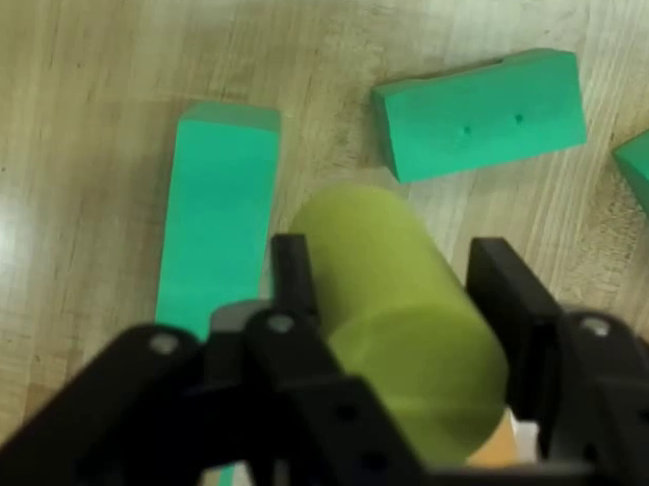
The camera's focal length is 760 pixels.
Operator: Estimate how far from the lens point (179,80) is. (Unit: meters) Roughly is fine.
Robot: 0.33
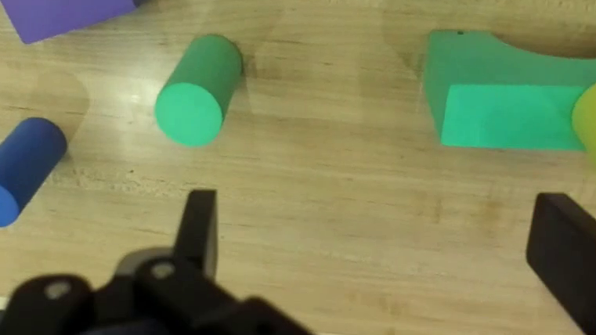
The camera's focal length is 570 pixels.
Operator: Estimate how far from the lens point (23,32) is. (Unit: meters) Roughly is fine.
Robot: 0.33
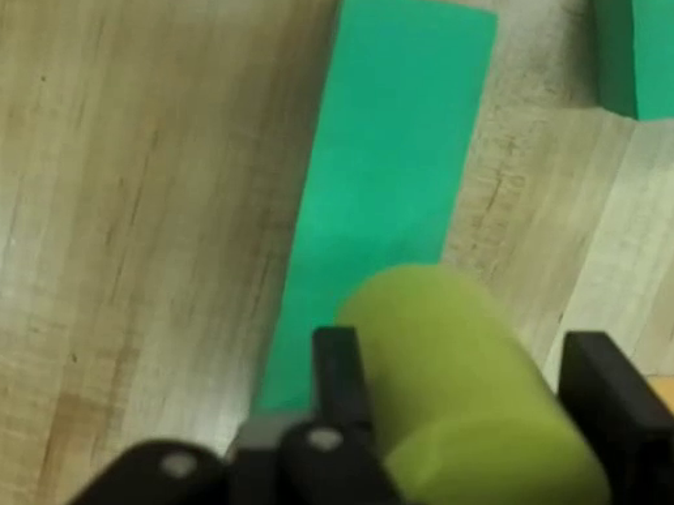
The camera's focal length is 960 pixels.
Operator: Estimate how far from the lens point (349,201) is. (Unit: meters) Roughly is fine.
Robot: 0.23
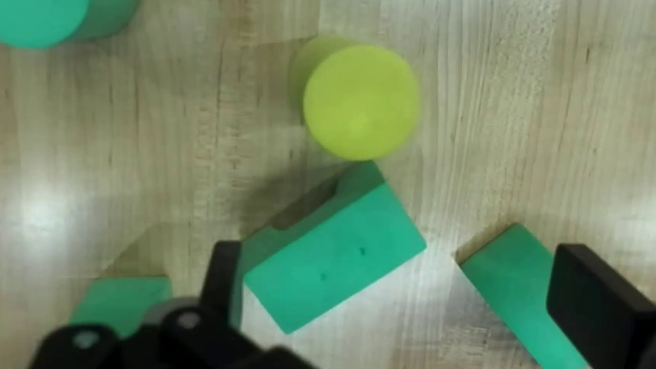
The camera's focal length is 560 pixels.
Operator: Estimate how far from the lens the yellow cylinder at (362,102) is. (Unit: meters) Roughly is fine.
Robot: 0.18
